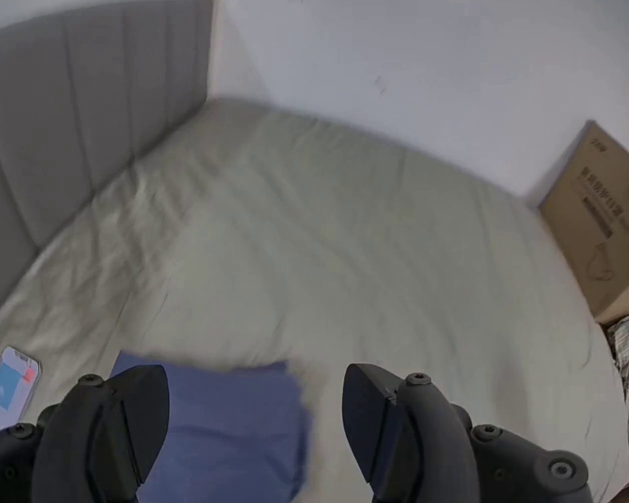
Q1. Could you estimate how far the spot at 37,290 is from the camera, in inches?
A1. Around 10.8in.

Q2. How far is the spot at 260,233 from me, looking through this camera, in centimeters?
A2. Around 47.4cm.

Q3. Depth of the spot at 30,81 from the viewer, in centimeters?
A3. Around 19.7cm.

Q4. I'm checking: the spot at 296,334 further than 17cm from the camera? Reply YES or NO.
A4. YES.

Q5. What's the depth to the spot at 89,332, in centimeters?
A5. Around 27.7cm.

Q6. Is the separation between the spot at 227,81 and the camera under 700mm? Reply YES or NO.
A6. NO.

